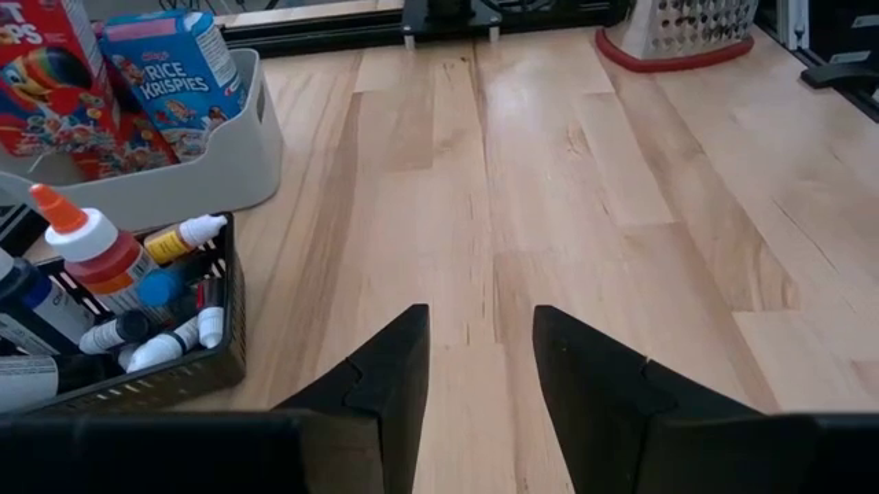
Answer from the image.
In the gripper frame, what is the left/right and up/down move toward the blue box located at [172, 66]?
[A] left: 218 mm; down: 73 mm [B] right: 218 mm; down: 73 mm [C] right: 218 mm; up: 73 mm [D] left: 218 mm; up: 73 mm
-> D
